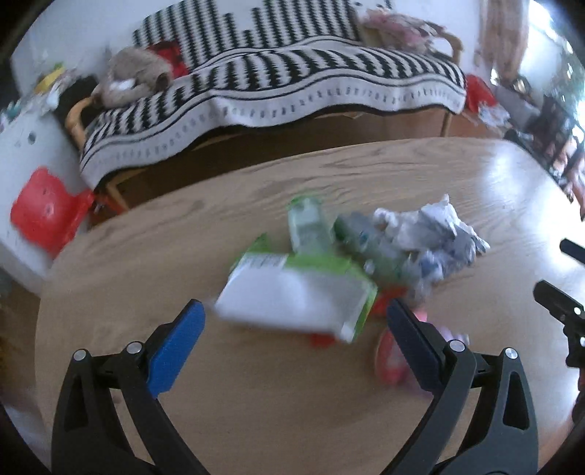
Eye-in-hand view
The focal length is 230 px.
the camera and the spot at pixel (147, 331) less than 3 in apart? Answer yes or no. No.
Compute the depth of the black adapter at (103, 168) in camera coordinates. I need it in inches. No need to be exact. Not in the image.
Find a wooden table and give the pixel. (256, 394)
